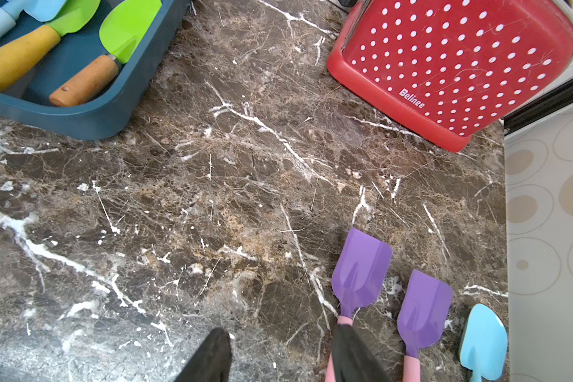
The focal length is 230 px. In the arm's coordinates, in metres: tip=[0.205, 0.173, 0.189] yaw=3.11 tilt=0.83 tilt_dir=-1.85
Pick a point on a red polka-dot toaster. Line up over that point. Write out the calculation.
Red polka-dot toaster: at (447, 63)
Where the gripper would land: (240, 308)
Error right in the picture ≈ 0.240 m
Error up in the picture ≈ 0.284 m
Picture right, in the arm's axes = (cos(yaw), sin(yaw)) = (cos(3.11), sin(3.11)) = (-1.000, 0.032)
Picture up, in the arm's axes = (-sin(yaw), cos(yaw)) = (-0.032, -1.000)
Move = error right * picture right + error up * picture up = 0.240 * (-1.000, 0.032) + 0.284 * (-0.032, -1.000) = (-0.249, -0.276) m
Target = tip + move = (0.205, 0.173) + (-0.249, -0.276) = (-0.044, -0.103) m
Distance to move = sqrt((-0.249)^2 + (-0.276)^2) = 0.372 m
Lined up before the move (within 0.02 m)? 0.372 >= 0.02, so no
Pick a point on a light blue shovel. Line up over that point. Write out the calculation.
Light blue shovel: at (483, 345)
Where the gripper would land: (240, 308)
Error right in the picture ≈ 0.334 m
Error up in the picture ≈ -0.045 m
Picture right, in the arm's axes = (cos(yaw), sin(yaw)) = (cos(3.11), sin(3.11)) = (-1.000, 0.032)
Picture up, in the arm's axes = (-sin(yaw), cos(yaw)) = (-0.032, -1.000)
Move = error right * picture right + error up * picture up = 0.334 * (-1.000, 0.032) + (-0.045) * (-0.032, -1.000) = (-0.333, 0.056) m
Target = tip + move = (0.205, 0.173) + (-0.333, 0.056) = (-0.128, 0.229) m
Distance to move = sqrt((-0.333)^2 + 0.056^2) = 0.338 m
Lined up before the move (within 0.02 m)? 0.338 >= 0.02, so no
